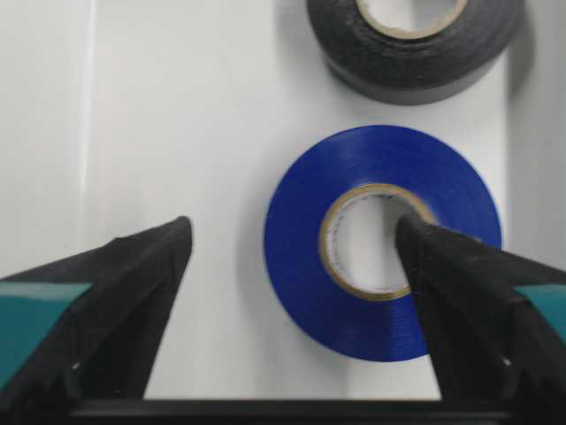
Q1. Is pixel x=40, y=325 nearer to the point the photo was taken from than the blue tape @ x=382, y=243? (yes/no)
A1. yes

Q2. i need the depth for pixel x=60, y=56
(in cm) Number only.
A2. 22

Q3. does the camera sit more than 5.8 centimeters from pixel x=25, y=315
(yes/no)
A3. yes

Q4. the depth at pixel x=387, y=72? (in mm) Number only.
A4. 179

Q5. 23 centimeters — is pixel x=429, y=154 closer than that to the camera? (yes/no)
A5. yes

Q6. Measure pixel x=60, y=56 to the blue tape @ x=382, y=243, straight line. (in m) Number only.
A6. 0.14

